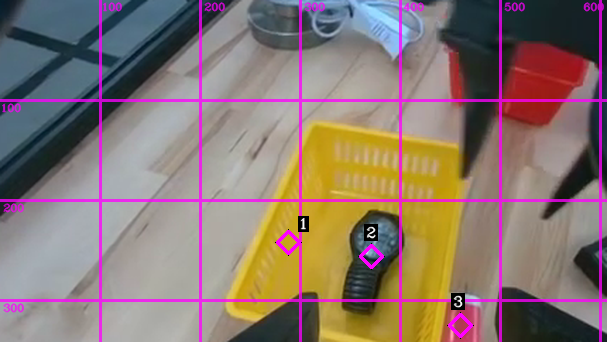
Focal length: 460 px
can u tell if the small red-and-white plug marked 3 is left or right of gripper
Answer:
Easy: right.
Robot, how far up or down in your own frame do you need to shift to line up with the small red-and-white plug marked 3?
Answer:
Looks like 85 mm down.
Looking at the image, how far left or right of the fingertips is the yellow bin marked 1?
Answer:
65 mm to the left, roughly.
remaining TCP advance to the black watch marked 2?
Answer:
Approximately 183 mm.
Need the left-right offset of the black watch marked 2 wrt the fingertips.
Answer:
About 11 mm to the left.
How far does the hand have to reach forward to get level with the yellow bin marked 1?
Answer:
Around 181 mm forward.
